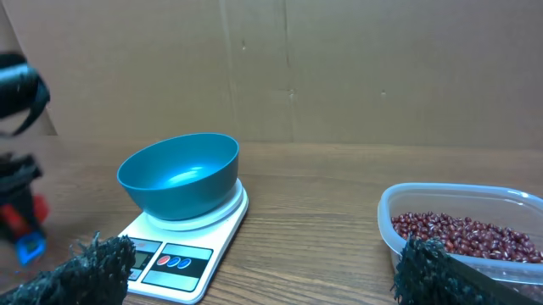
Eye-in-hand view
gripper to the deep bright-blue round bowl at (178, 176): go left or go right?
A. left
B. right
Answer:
A.
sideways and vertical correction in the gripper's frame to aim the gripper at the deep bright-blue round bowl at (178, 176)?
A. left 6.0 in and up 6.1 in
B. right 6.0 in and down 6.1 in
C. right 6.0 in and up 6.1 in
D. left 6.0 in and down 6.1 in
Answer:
D.
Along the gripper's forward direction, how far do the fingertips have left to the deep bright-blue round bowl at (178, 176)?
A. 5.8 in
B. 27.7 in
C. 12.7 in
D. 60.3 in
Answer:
C.
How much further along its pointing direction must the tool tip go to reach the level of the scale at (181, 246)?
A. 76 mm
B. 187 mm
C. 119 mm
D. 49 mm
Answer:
B.
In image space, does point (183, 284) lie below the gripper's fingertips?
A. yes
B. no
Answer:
A.
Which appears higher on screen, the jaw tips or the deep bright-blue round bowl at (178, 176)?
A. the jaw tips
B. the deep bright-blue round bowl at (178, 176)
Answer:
B.
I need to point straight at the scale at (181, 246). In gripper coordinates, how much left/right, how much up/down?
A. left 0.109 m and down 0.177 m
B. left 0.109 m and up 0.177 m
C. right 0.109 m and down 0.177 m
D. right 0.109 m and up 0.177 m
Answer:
A.
